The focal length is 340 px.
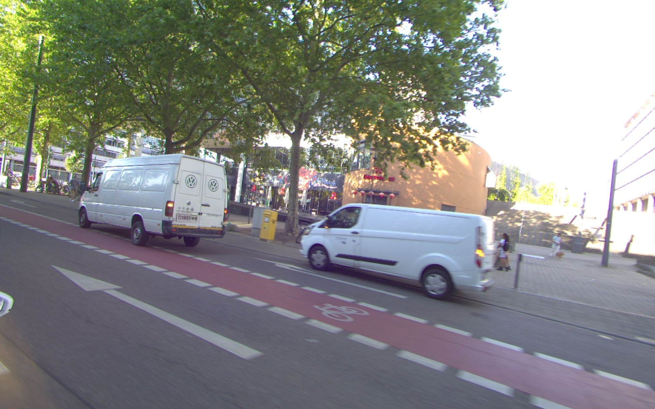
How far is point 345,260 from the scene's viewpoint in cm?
899

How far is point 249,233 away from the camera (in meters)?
17.7

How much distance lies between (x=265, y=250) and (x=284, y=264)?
2854 mm

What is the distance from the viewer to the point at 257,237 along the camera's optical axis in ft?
51.4

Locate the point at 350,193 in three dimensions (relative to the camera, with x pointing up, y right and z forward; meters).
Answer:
(2.33, 2.56, 40.49)

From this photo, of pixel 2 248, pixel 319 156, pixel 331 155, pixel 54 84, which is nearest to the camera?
pixel 2 248

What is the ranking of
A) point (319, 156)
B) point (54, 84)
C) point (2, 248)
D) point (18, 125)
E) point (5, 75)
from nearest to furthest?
point (2, 248) → point (319, 156) → point (54, 84) → point (5, 75) → point (18, 125)

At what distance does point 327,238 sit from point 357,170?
30775mm

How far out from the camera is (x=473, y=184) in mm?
41061

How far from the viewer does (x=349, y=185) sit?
41107 millimetres

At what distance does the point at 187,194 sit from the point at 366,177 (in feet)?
98.8

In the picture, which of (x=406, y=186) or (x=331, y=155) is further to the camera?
(x=406, y=186)

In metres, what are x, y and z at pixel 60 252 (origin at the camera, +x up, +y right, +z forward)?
(-0.81, -5.82, 7.30)

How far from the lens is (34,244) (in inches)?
309

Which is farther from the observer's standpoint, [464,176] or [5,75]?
[464,176]

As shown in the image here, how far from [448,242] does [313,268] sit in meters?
3.75

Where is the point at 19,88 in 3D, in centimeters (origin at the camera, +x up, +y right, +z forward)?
(901, -2307, 2514)

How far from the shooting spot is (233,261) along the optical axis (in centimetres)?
914

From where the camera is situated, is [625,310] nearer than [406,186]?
Yes

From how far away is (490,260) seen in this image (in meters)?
7.69

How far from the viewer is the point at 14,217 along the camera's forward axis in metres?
12.5

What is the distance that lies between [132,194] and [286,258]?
4.96 metres

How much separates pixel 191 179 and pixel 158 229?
1.57m
